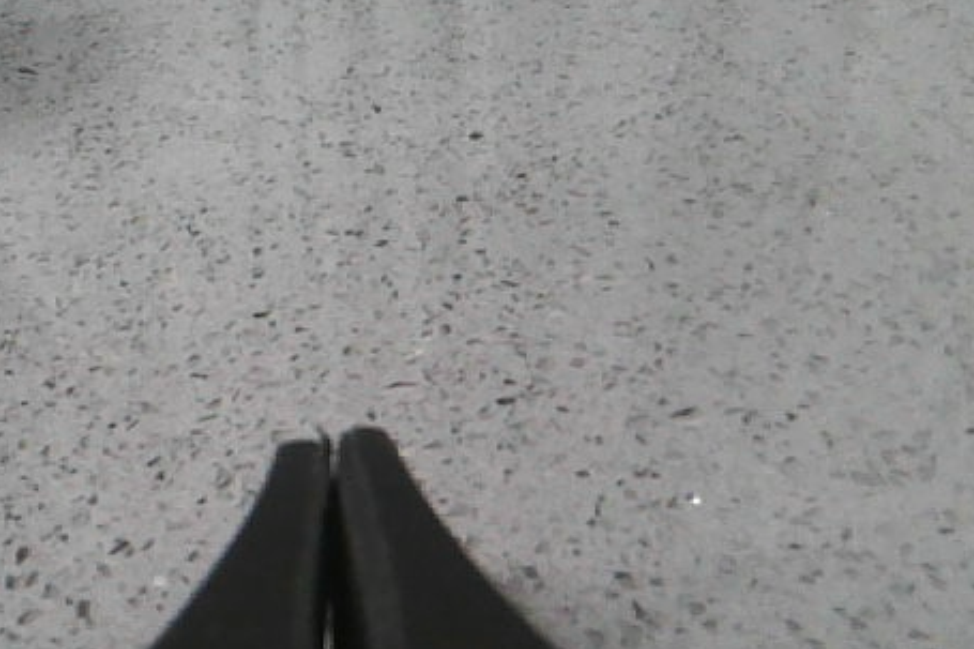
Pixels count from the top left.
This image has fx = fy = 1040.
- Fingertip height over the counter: 3.7 cm
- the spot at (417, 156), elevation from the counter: 0.0 cm
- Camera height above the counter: 13.3 cm
